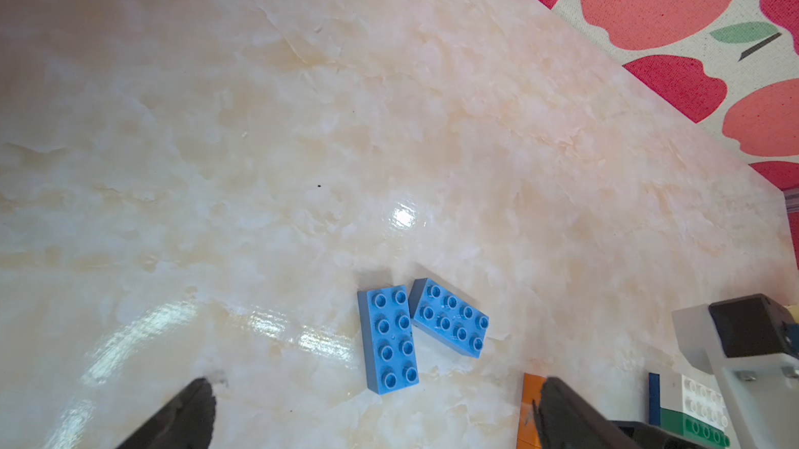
Q1. Please say if the orange brick at (525,404) is on the left or right of the tool.
A1. right

Q2. Which way, up or down in its own camera frame, should the end effector shift to point directly at the orange brick at (525,404)?
A2. down

Q3. Are the gripper fingertips closer than 300 mm to the blue lego brick at (390,368)? (yes/no)
A3. yes

Q4. Tell me whether the jaws would still fall short of the orange brick at (525,404) once pushed 90 mm along their axis. (yes/no)
A4. yes

